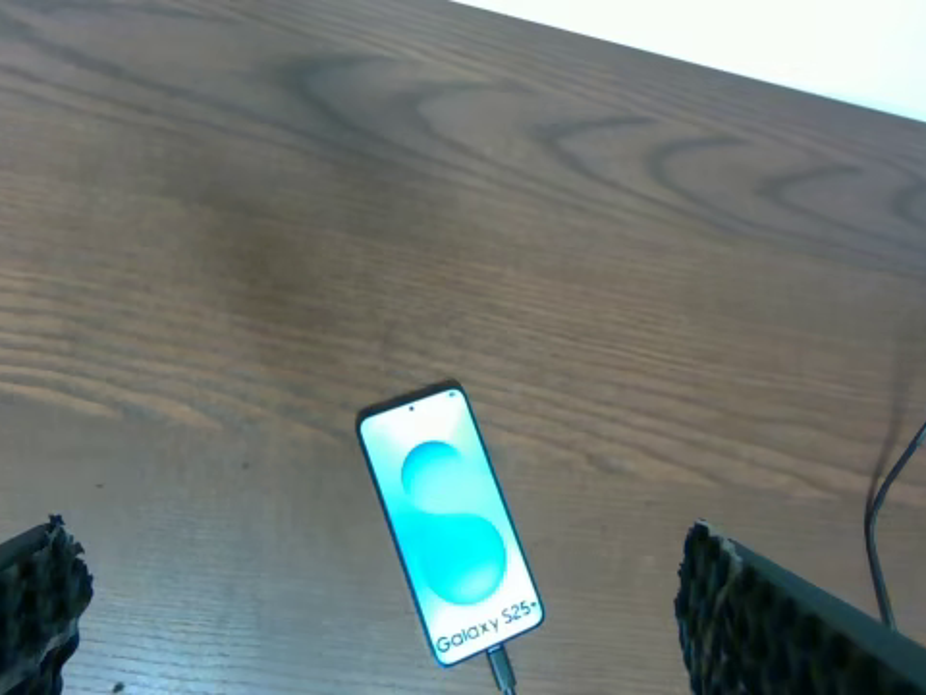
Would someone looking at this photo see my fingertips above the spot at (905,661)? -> yes
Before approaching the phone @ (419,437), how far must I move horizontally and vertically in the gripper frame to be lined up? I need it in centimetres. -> right by 1.9, down by 15.4
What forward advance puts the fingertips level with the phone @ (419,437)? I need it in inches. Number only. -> 10.3
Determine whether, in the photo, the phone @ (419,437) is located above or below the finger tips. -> above
